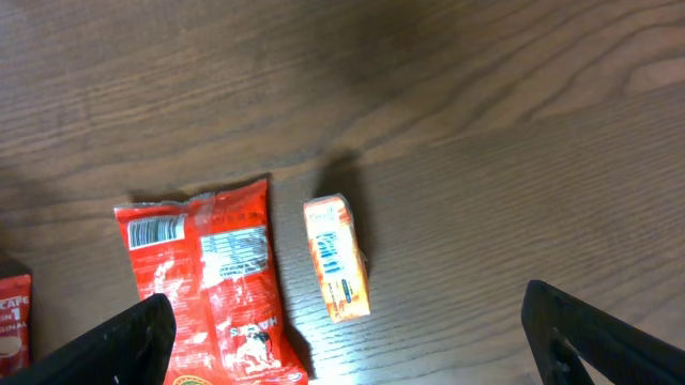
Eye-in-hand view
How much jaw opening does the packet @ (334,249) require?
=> 1.1 inches.
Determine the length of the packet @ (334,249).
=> 3.0 inches.
